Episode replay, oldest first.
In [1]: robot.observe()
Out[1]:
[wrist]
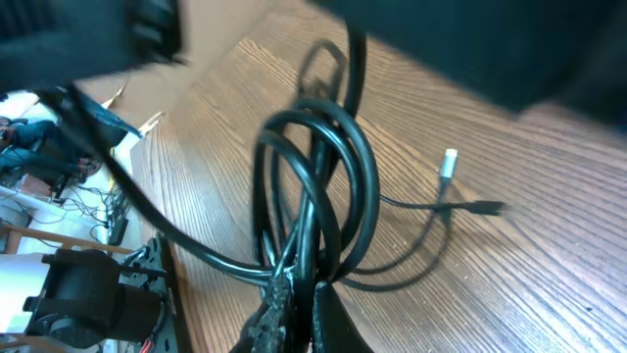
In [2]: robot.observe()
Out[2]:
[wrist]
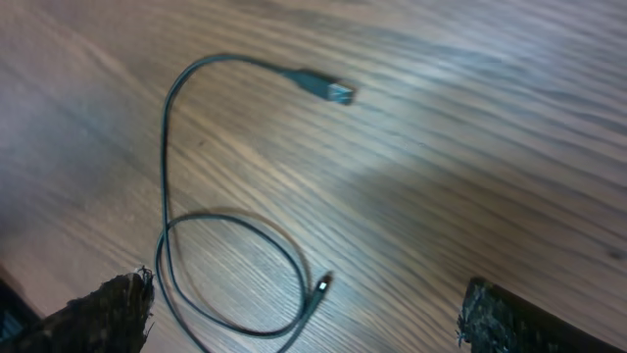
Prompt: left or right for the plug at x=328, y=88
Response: right

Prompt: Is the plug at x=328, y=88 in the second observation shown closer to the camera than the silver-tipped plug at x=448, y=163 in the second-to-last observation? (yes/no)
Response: yes

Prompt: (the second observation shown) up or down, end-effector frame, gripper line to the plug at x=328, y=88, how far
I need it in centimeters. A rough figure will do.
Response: up 4 centimetres

